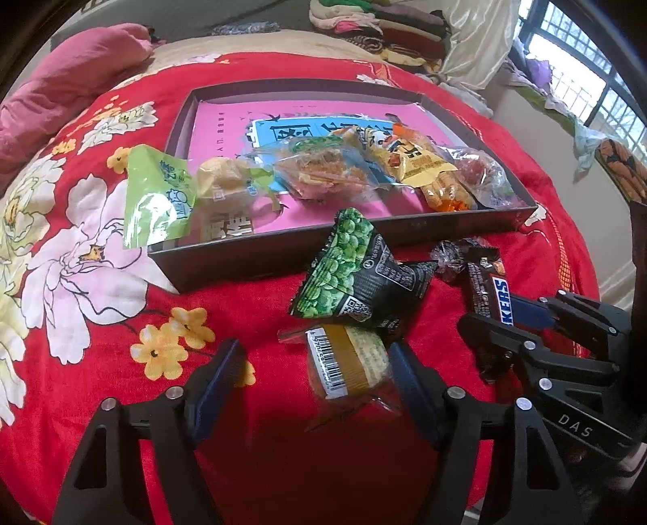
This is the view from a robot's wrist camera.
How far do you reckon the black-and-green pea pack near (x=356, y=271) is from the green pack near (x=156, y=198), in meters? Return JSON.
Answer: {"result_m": 0.096}
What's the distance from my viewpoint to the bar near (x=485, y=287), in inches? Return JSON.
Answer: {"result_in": 4.7}
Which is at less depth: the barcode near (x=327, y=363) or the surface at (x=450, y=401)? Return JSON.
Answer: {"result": "surface at (x=450, y=401)"}
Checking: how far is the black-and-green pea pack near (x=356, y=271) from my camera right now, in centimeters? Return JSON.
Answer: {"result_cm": 9.8}
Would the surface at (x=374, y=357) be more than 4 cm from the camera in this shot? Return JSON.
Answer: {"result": true}
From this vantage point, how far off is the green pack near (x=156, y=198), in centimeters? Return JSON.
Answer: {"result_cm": 9.4}
